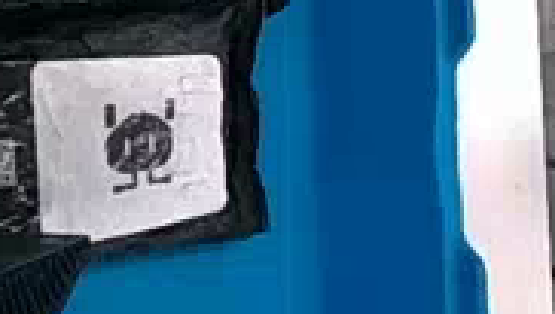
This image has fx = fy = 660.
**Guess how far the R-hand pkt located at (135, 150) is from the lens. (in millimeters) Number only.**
224

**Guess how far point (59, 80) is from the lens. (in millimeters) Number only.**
208

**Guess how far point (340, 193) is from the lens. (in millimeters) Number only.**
297

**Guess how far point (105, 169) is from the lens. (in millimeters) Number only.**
217

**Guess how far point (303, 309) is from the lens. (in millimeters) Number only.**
302

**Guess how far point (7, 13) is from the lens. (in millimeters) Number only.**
204

